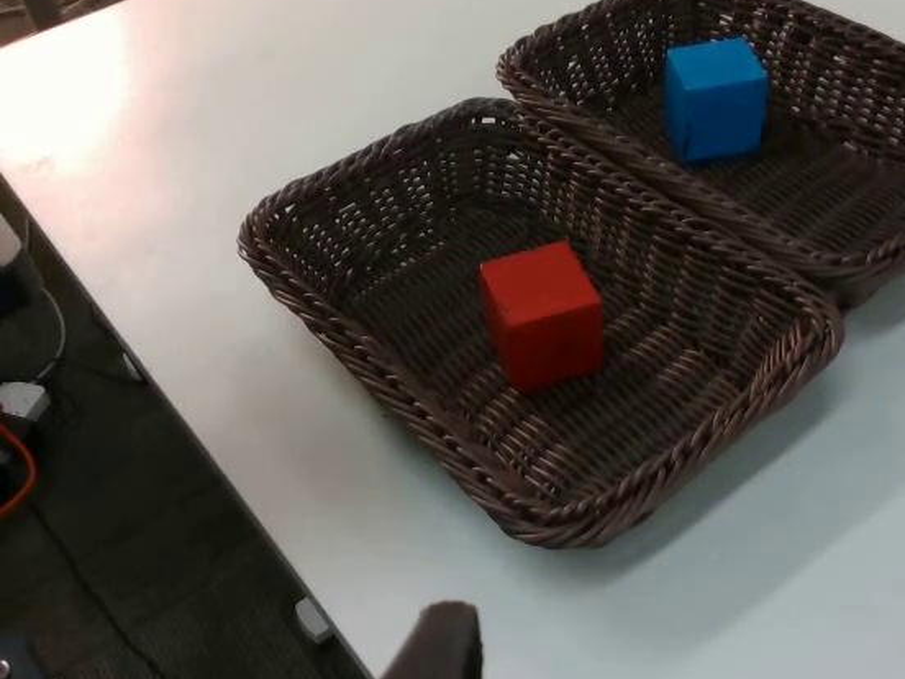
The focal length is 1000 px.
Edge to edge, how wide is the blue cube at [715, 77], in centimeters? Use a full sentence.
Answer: The real-world width of the blue cube at [715, 77] is close to 6.0 cm.
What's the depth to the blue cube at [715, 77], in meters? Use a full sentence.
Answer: In this image, the depth of the blue cube at [715, 77] is roughly 0.587 m.
